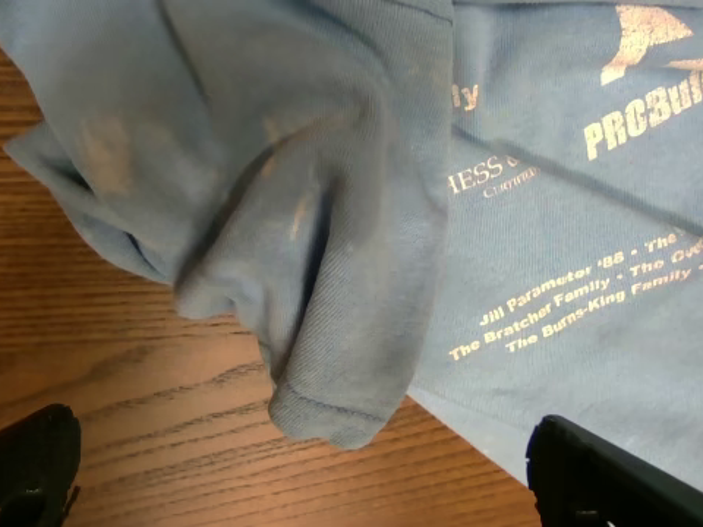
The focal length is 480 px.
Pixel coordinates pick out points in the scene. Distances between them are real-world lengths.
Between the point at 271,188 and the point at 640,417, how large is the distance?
19.4 cm

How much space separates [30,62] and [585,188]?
17.4 cm

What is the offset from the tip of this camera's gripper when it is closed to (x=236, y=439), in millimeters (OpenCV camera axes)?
(-35, 35, 88)

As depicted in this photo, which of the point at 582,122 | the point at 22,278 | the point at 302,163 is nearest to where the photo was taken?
the point at 302,163

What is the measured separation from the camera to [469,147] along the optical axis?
0.507 ft

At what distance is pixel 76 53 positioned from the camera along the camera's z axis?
0.115 meters

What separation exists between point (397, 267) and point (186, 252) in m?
0.058

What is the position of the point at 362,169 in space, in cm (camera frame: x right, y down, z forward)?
(0.2, -2.4, 11.9)

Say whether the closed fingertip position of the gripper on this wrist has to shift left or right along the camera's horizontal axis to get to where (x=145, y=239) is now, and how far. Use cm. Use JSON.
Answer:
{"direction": "left", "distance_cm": 4.7}

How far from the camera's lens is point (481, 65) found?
0.150 metres

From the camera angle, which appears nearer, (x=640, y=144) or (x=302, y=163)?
(x=302, y=163)

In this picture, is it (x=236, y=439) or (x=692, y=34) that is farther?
(x=236, y=439)

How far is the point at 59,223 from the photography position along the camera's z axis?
5.43 inches

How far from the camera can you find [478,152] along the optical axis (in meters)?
0.156

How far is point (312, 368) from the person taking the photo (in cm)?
12.6

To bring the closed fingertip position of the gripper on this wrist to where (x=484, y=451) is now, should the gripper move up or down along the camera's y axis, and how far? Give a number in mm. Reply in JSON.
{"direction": "down", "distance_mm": 48}

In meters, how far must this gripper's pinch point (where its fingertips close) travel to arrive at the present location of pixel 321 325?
0.033

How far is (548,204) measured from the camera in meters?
0.168

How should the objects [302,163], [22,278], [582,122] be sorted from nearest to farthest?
[302,163] → [22,278] → [582,122]

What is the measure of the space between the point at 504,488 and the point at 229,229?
0.609 feet

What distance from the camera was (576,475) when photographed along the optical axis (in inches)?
3.29

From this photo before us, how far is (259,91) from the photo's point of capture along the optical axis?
0.393 ft

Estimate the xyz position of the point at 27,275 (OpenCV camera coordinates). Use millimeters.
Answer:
(-103, 4, 141)

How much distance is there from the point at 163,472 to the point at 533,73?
0.194 m

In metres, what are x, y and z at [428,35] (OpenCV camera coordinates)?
(0.020, -0.060, 0.128)

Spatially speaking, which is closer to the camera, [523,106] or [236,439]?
[523,106]

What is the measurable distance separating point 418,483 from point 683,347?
12.4cm
